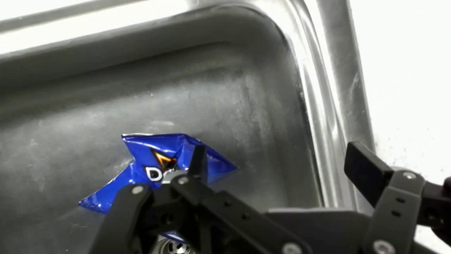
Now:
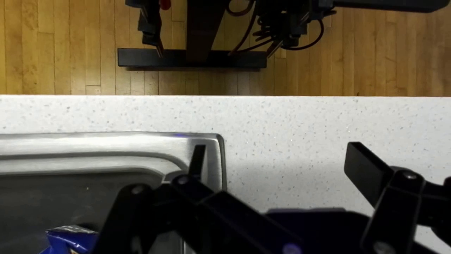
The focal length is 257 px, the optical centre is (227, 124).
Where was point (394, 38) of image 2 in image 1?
out of view
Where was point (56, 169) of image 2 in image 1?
[117, 27]
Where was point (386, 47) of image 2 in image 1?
out of view
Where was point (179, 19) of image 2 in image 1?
out of view
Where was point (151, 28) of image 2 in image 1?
out of view
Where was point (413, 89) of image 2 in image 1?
out of view
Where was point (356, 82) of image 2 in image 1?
out of view
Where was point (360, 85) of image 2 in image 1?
out of view
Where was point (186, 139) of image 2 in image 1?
out of view
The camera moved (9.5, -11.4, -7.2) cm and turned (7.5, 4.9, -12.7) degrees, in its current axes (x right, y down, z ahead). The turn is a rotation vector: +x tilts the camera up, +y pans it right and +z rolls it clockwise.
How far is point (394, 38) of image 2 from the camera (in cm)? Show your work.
Match in image 1: out of view, so can't triangulate
Estimated depth ≈ 129.4 cm
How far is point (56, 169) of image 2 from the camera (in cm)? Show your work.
Match in image 1: (117, 27)
Lens distortion: small
Corrected for the turn = (117, 27) rotated by (-7.5, -4.9, 12.7) degrees = (116, 37)
Shift in y = 37 - 169 = -132 px
Pixels from centre = 37 - 124 = -87 px
Depth = (focal length × move down - pixels from centre × move ahead) / shift = (257 × (-11.4) - (-87) × (-7.2)) / (-132) = (-2929.8 - 626.4) / (-132) = -3556.2 / (-132) = 26.9 cm
